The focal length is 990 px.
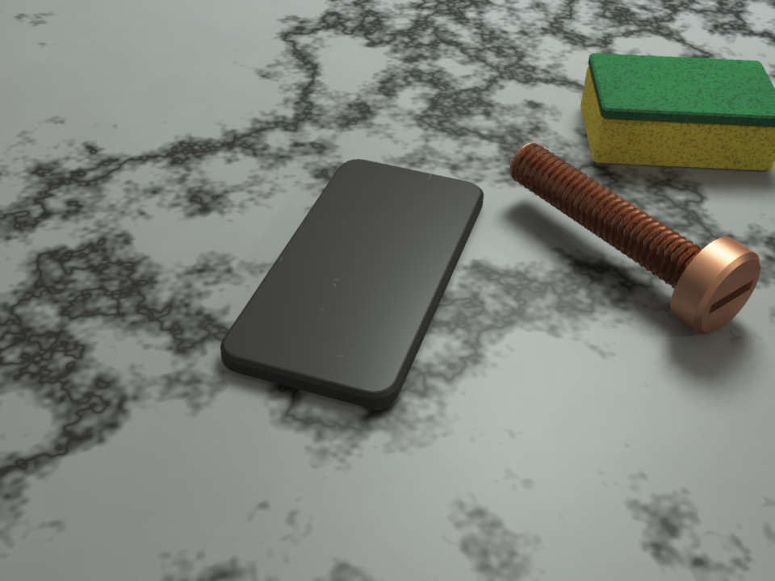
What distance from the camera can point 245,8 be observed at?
0.608 metres

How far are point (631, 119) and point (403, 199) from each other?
0.388 feet

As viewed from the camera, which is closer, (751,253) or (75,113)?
(751,253)

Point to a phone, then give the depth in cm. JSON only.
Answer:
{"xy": [356, 284], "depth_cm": 40.0}

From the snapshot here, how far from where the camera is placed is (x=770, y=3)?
2.093 ft

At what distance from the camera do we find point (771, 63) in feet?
1.886

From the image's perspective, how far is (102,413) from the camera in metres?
0.354

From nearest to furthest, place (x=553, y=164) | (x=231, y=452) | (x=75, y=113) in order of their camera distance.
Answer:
1. (x=231, y=452)
2. (x=553, y=164)
3. (x=75, y=113)

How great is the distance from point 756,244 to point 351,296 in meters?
0.187

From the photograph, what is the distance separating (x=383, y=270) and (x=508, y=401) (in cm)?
7.9

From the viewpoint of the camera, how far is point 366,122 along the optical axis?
1.676 ft

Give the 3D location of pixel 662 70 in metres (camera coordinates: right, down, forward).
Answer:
(0.138, -0.110, 0.497)

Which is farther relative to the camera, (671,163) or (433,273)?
(671,163)

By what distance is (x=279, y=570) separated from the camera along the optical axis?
30.7cm

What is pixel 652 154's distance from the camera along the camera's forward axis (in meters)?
0.481

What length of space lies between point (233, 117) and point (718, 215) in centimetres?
24.4

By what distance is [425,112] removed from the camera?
1.706 feet

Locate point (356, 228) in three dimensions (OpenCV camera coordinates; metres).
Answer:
(-0.013, -0.027, 0.428)
